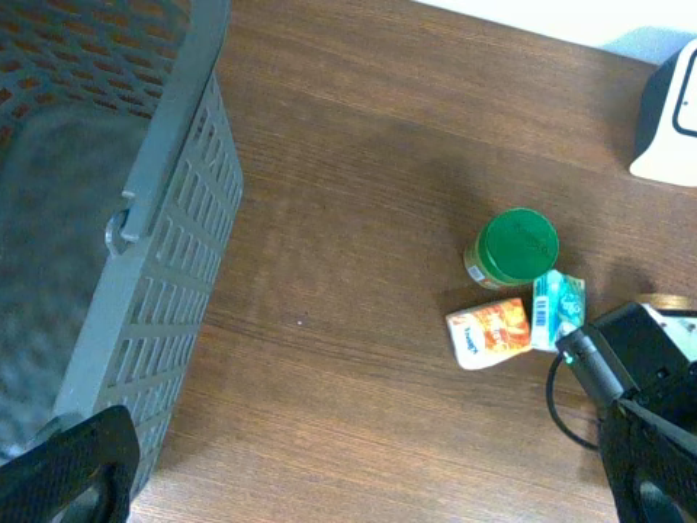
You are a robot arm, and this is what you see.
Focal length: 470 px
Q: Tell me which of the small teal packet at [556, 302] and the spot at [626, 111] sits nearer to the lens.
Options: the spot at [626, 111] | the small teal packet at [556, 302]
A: the small teal packet at [556, 302]
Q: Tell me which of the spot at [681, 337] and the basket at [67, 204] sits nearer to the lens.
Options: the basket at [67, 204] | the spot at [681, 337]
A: the spot at [681, 337]
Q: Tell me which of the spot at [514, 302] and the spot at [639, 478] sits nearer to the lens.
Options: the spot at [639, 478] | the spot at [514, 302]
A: the spot at [639, 478]
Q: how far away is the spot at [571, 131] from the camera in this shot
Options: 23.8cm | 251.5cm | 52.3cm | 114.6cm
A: 52.3cm
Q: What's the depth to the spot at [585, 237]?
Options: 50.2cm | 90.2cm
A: 50.2cm
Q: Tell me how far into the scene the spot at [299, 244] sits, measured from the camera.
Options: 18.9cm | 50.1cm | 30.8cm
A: 50.1cm
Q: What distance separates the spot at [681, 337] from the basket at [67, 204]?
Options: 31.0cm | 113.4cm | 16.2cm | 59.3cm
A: 59.3cm
